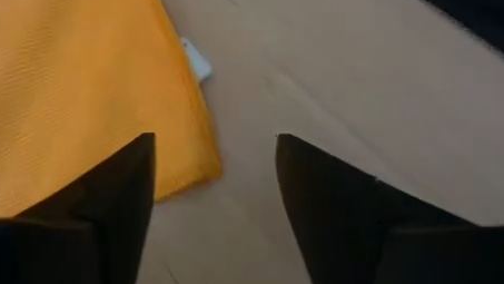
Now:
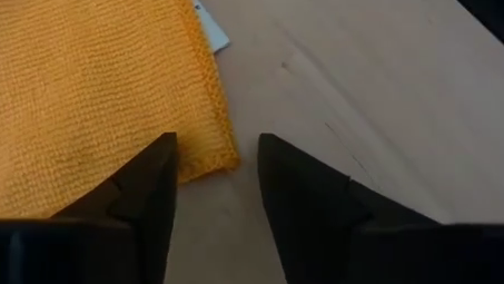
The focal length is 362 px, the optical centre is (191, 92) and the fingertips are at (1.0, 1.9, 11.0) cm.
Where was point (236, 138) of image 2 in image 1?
[220, 153]
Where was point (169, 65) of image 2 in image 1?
[163, 93]
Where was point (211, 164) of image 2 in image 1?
[200, 178]
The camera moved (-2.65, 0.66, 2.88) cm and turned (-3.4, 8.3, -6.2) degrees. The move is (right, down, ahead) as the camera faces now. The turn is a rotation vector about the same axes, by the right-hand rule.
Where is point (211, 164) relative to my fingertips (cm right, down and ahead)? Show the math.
In image 1: (200, 178)
Lens distortion: small
Corrected for the turn = (200, 178) rotated by (3.4, -8.3, 6.2) degrees = (139, 154)
Shift in x = 139 − 211 = -72 px
Pixels from centre = 139 − 191 = -52 px
Depth = (focal length × move right − pixels from centre × move ahead) / shift = (362 × (-2.65) − (-52) × 2.88) / (-72) = (-959.3 − (-149.76)) / (-72) = -809.54 / (-72) = 11.2 cm
Right of the camera = (x − centre x) × depth / focal length = (211 − 191) × 11.2 / 362 = 0.6 cm
Down from the camera = (y − centre y) × depth / focal length = (164 − 92) × 11.2 / 362 = 2.2 cm
Offset = (right, down, depth) − fingertips = (0.6, 2.2, 11.2) − (1.0, 1.9, 11.0) = (-0.4, 0.3, 0.2) cm
Would closing now pinch that exact spot? yes
